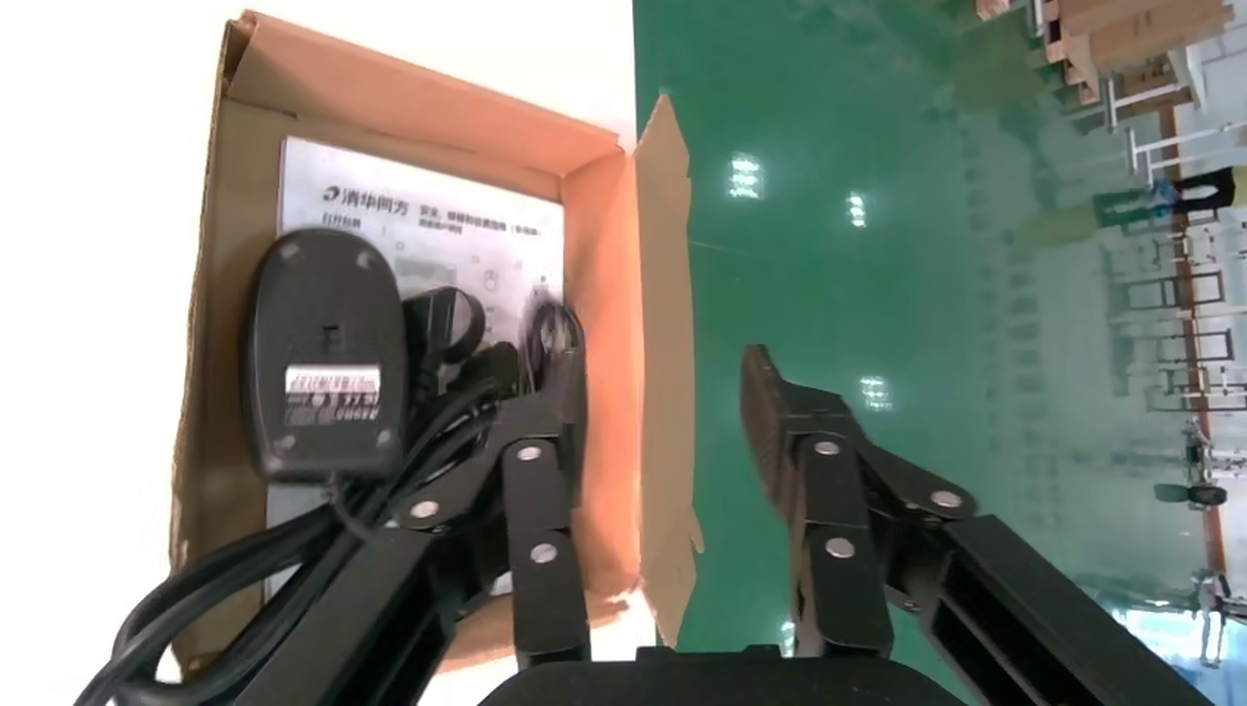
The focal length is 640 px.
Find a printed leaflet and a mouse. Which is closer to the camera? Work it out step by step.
Printed leaflet: pixel (441, 190), depth ≈ 30.4 cm
Mouse: pixel (327, 353), depth ≈ 23.4 cm
Compare the depths: 23.4 < 30.4
Closer to the camera: mouse
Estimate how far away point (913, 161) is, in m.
2.296
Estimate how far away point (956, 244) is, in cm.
242.1
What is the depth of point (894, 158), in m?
2.204
